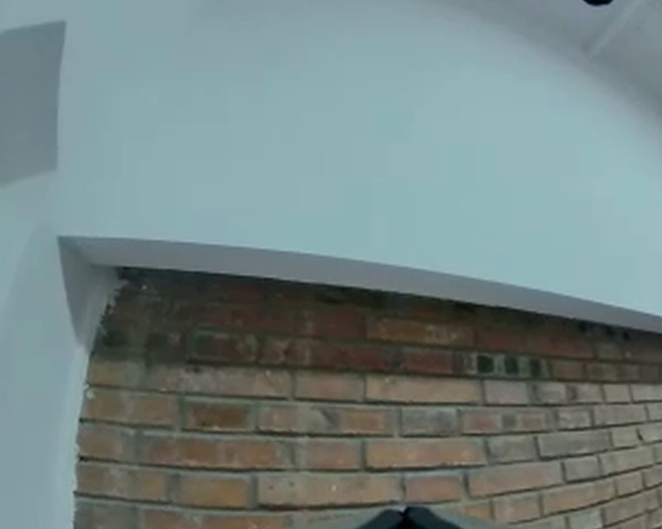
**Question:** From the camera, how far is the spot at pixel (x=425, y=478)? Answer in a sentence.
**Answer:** It's roughly 47.7 cm from the lens.

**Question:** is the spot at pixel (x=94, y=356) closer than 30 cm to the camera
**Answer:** No

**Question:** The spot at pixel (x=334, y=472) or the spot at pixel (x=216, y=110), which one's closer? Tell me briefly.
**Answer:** The spot at pixel (x=334, y=472).

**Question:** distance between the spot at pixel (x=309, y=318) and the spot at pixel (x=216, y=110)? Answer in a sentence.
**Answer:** I get 42.3 cm.

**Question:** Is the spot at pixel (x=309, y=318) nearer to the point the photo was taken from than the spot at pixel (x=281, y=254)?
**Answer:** No

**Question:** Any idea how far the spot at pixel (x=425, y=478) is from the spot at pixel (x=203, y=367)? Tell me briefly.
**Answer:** roughly 42.5 cm

